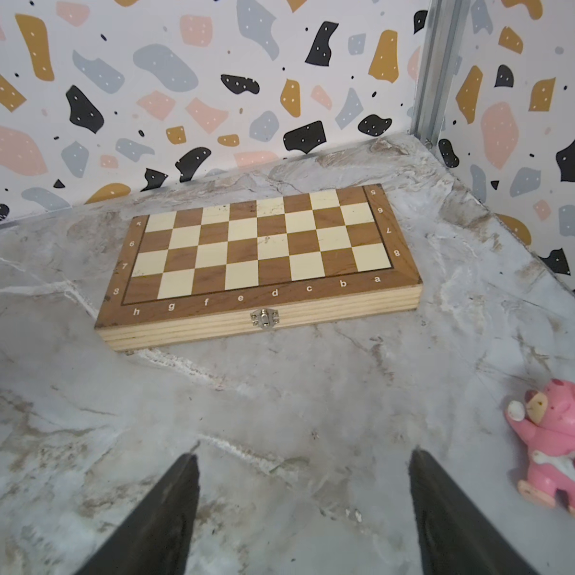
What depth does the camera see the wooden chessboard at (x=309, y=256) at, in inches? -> 10.2 inches.
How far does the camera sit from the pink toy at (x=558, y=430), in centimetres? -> 17.3 centimetres.
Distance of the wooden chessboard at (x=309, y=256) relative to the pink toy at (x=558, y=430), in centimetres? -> 18.3 centimetres.
